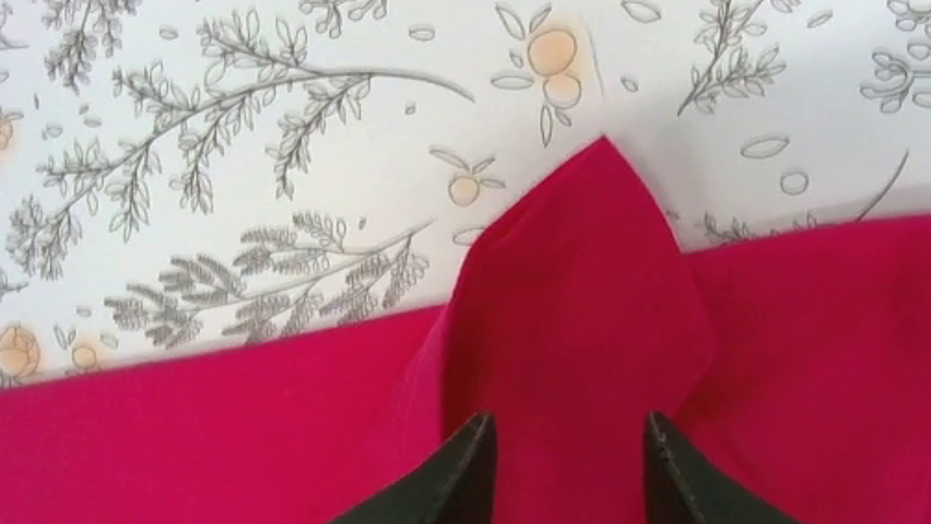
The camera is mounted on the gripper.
Lateral shift needed to align the end effector with the red cloth at column 835, row 363? -> Right: 0.066 m.
How far in front of the tool tip does the red cloth at column 835, row 363 sit along the gripper's axis, ignoring sideways offset? -> Roughly 0.030 m.
